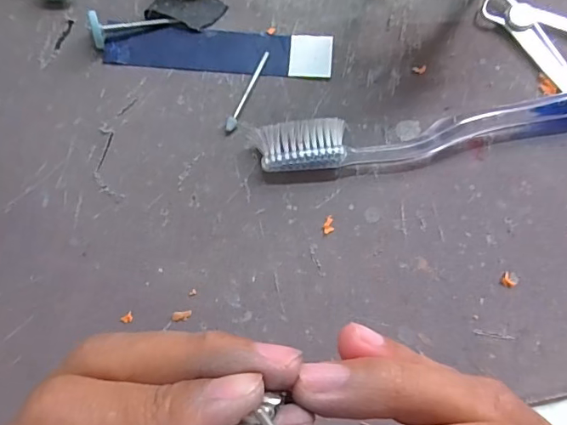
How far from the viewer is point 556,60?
0.779 ft

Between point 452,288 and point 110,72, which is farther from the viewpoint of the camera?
point 110,72

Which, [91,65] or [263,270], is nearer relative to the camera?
[263,270]

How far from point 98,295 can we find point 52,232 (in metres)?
0.034

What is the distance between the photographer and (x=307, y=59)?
231 mm

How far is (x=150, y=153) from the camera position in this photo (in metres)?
0.212

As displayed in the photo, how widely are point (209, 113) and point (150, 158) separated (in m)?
0.033

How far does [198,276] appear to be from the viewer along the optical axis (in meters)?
0.195

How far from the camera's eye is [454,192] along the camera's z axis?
0.705 ft

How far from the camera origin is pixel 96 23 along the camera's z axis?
0.219 meters

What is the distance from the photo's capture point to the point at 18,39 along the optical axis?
0.746ft

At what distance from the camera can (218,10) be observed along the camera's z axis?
0.238 metres

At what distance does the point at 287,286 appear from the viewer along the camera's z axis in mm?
196

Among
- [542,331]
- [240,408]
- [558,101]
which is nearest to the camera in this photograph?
[240,408]

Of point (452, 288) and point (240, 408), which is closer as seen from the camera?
point (240, 408)

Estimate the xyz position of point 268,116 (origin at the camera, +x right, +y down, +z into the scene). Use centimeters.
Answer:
(-0.8, -4.1, 22.2)

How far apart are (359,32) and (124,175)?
0.418 ft

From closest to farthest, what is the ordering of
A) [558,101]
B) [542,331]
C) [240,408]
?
[240,408]
[542,331]
[558,101]

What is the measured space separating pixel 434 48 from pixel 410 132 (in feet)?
0.149

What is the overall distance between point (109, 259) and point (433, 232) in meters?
0.139

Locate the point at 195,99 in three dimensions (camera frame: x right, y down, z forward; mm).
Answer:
(-41, -49, 223)

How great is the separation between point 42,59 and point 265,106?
104 millimetres

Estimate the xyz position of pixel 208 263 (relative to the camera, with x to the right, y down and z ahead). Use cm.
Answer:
(-3.2, 2.3, 19.7)
